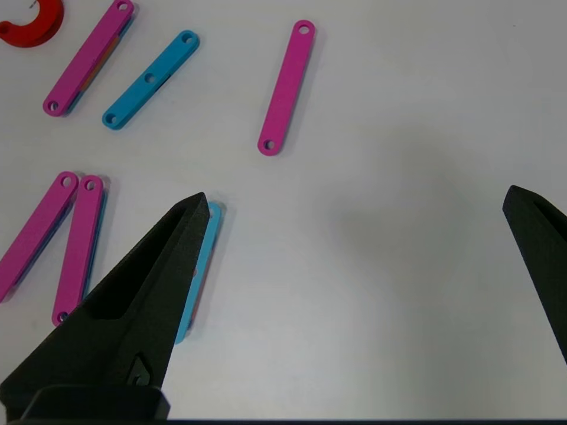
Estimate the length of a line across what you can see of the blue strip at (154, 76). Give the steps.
Actual span ≈ 11.8 cm
Edges: (107, 126), (195, 33)
Apparent span = √((195 − 107)² + (126 − 33)²) = 128 px
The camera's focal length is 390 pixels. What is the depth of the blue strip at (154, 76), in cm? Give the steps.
Distance = focal length × actual span ÷ apparent span = 390 × 11.8 ÷ 128 = 36.0 cm
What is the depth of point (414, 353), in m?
0.309
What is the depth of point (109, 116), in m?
0.345
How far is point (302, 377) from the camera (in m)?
0.309
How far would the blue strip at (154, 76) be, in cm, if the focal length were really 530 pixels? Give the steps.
Distance = focal length × actual span ÷ apparent span = 530 × 11.8 ÷ 128 = 48.9 cm
